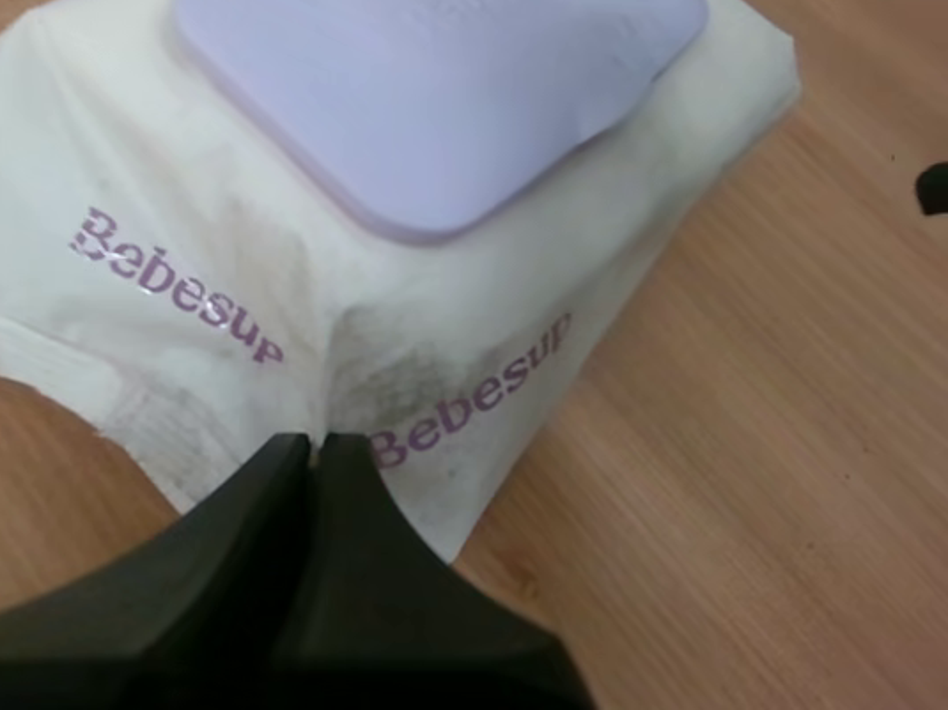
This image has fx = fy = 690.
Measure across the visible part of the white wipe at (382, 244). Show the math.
Real size ≈ 12.5 cm
Edges: (55, 1), (567, 381)
Size in the image = √((567 − 55)² + (381 − 1)²) = 638 px
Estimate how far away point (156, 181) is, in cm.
11.5
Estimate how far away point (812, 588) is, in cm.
17.7
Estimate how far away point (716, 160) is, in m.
0.157
